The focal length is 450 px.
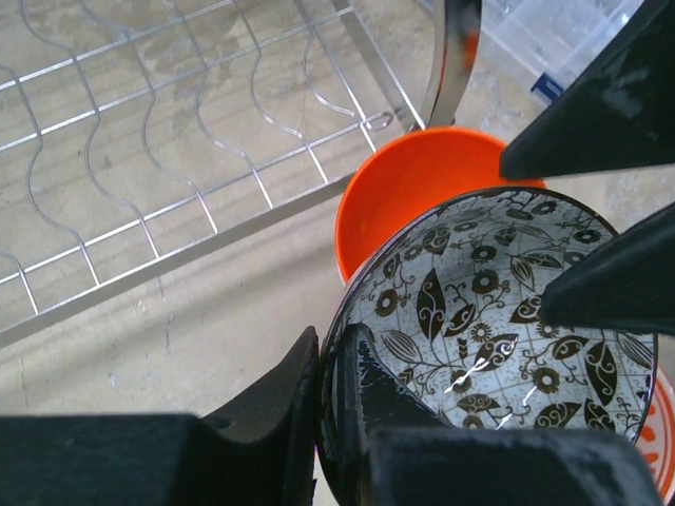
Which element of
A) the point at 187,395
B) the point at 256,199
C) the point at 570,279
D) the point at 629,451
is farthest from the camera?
the point at 256,199

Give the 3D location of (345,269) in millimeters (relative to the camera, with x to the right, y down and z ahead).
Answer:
(4, 8, 236)

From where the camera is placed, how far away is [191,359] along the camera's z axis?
12.45 inches

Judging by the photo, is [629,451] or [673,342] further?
[673,342]

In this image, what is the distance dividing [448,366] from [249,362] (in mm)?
190

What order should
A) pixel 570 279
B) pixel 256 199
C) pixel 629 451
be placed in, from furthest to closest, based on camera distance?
1. pixel 256 199
2. pixel 570 279
3. pixel 629 451

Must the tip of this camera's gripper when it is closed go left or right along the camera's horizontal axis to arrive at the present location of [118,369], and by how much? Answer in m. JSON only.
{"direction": "left", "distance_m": 0.149}

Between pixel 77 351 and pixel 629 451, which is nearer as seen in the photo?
pixel 629 451

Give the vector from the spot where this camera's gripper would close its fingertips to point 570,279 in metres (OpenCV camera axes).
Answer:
(0.060, -0.019, -0.034)

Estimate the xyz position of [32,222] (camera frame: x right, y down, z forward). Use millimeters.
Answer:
(-219, -22, 336)

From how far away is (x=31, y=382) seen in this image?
0.314 m

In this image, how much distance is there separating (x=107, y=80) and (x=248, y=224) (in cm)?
16.7

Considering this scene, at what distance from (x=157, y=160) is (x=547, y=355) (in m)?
0.299

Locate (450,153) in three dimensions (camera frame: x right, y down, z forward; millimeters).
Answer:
(62, -54, 243)

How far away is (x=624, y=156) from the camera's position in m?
0.169

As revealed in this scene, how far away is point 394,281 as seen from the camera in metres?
0.144

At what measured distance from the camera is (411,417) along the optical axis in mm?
78

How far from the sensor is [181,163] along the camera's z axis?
34.4 centimetres

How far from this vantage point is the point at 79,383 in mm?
314

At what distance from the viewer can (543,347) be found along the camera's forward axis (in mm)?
160

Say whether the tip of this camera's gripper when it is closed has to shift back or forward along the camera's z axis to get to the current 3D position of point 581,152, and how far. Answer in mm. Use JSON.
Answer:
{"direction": "forward", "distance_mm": 23}

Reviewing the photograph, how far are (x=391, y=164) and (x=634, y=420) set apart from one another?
0.162 m

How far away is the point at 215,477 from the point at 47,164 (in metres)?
0.371

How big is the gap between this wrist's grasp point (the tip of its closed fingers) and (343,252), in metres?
0.094

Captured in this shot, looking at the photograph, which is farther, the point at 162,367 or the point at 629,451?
the point at 162,367

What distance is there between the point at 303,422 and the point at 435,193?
0.193 metres

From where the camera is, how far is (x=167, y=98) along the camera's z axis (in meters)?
0.354
